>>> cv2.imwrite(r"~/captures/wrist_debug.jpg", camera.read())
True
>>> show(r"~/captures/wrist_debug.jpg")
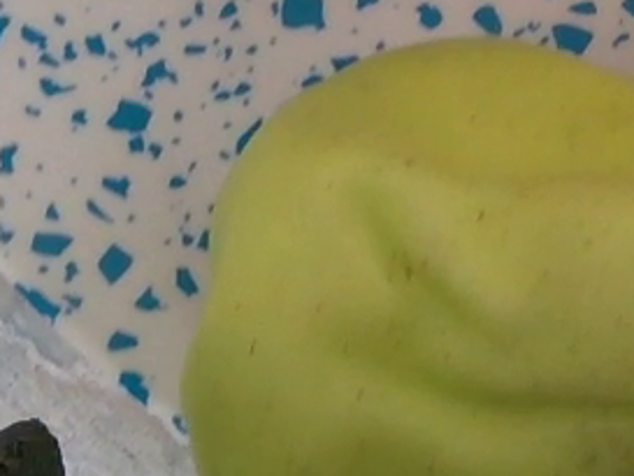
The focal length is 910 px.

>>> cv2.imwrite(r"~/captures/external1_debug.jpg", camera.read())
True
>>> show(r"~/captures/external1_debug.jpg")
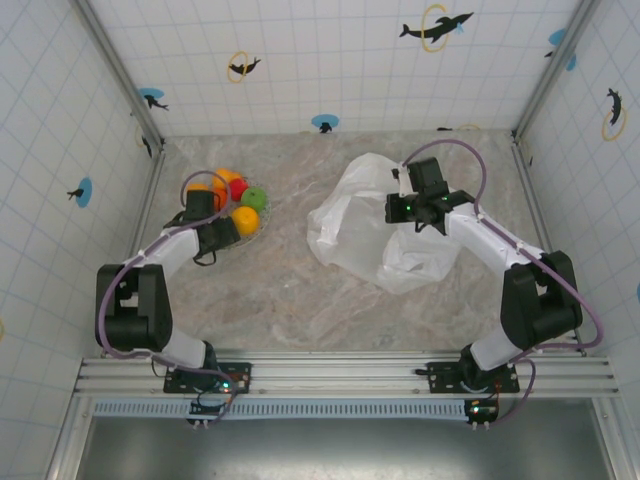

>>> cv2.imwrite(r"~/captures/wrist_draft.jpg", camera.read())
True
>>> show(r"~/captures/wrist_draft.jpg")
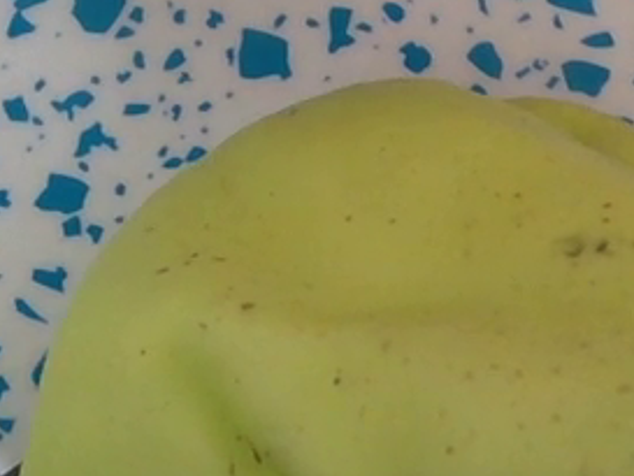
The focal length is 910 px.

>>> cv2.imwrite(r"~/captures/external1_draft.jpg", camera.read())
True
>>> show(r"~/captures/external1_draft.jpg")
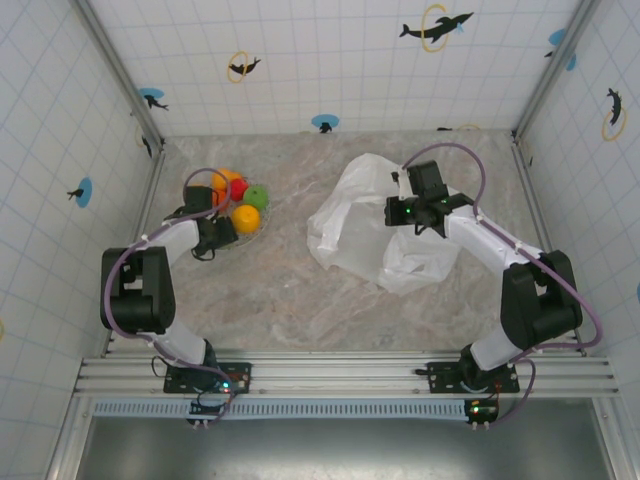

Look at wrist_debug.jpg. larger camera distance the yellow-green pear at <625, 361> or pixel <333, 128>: pixel <333, 128>
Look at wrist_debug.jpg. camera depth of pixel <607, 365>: 64 mm
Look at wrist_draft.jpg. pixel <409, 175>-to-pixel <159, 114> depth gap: 37 mm
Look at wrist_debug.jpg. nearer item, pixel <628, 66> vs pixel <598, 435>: pixel <598, 435>
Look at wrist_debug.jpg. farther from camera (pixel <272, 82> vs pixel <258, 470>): pixel <272, 82>
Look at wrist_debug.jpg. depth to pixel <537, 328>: 68 mm
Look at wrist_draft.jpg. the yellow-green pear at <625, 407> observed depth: 51 mm
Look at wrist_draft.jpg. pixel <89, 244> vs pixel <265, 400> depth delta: 47 mm
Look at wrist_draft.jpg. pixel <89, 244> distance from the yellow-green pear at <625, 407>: 76 mm
